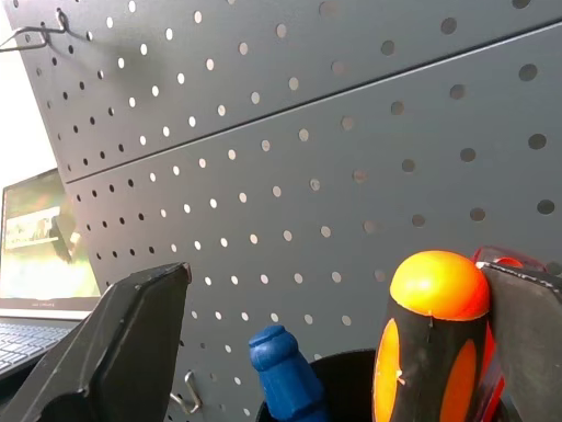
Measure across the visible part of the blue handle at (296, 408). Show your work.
Real size ~ 2.0 cm
Edges: (275, 419), (323, 395)
Size in the image = sqrt((323 - 275)**2 + (419 - 395)**2) = 54 px
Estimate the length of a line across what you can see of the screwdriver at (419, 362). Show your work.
Real size ~ 2.4 cm
Edges: (377, 354), (480, 375)
Size in the image = sqrt((480 - 377)**2 + (375 - 354)**2) = 105 px
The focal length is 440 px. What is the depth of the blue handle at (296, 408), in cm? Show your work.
Depth = focal length * real size / size in the image = 440 * 2.0 / 54 = 16.3 cm
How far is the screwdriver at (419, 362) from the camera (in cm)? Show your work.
Depth = focal length * real size / size in the image = 440 * 2.4 / 105 = 10.1 cm
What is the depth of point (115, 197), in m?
0.35
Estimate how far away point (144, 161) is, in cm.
32.2
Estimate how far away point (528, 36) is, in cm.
17.8
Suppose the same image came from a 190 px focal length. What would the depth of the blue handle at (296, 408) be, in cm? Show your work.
Depth = focal length * real size / size in the image = 190 * 2.0 / 54 = 7.0 cm
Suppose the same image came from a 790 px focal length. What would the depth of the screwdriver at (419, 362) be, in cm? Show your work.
Depth = focal length * real size / size in the image = 790 * 2.4 / 105 = 18.1 cm
